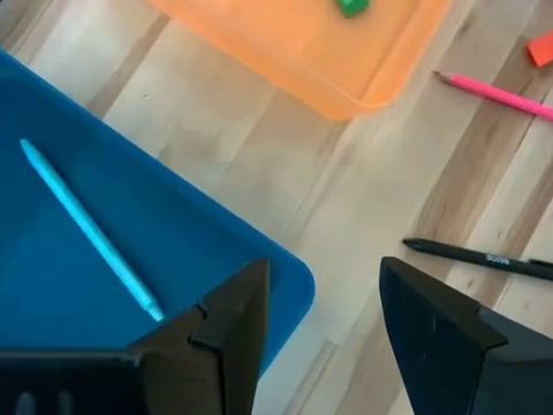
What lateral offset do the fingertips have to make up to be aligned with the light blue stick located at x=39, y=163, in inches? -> 7.0 in left, roughly.
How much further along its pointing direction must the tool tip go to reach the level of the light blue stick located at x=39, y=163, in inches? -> Around 5.5 in forward.
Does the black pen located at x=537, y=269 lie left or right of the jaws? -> Should be right.
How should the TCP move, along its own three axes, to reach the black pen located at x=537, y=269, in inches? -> Move the gripper 6.8 in right, 3.2 in down and 6.0 in forward.
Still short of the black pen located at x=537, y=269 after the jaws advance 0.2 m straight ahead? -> No.
